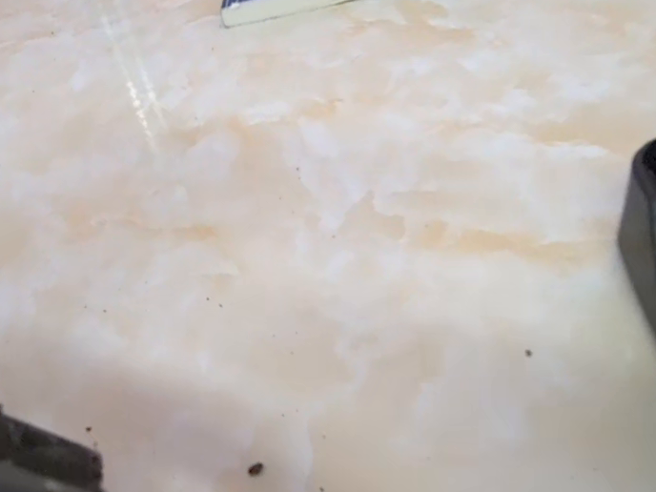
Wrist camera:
- What's the distance from my viewpoint to the spot at (297, 258) in mm? A rough figure will do.
- 207 mm
- When you look at this photo, can you tell me which of the two, the spot at (568, 168) or the spot at (305, 13), is positioned farther away from the camera that took it?
- the spot at (305, 13)
- How far does the spot at (12, 453) lie from the point of view of this shot in mm? A rough figure will do.
- 100 mm
- what depth is the spot at (496, 291) at
(in mm) A rough figure will do.
- 186 mm
- Estimate depth: the spot at (440, 133). (in mm) A rough figure will do.
- 241 mm
- Give me the direct distance from the spot at (496, 291) to the spot at (366, 163). (in mm) A rough figure will do.
- 71 mm
- Checking: how far is the spot at (366, 163) from my camera right now in mm? A rough figure will do.
- 235 mm
- Estimate the real-world distance between the spot at (12, 453) and the spot at (297, 258). (in mm) A rough figure will do.
- 119 mm
